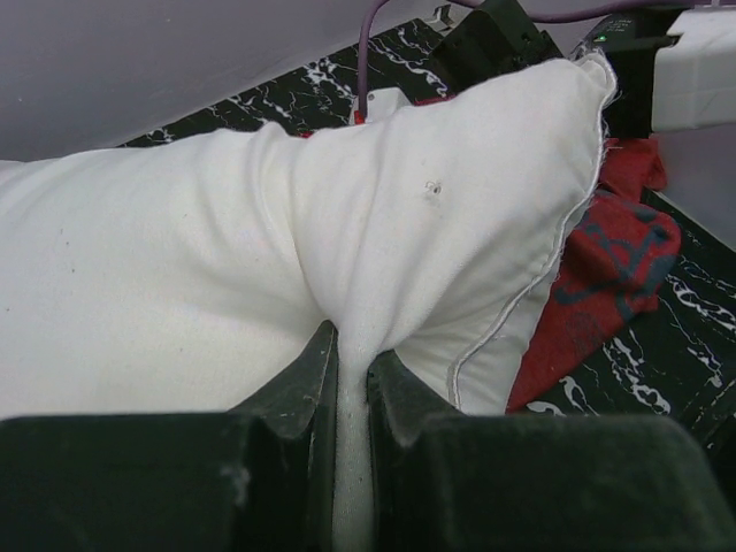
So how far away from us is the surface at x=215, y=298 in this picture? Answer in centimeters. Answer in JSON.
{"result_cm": 15.3}

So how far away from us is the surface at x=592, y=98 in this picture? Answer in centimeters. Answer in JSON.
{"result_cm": 18.0}

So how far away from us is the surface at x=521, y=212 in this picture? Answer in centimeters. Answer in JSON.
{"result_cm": 15.0}

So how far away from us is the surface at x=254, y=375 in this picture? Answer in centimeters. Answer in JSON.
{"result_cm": 14.3}

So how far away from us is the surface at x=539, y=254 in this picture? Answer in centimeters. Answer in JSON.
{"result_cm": 16.3}

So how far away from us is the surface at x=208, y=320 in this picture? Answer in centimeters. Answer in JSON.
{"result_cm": 15.2}

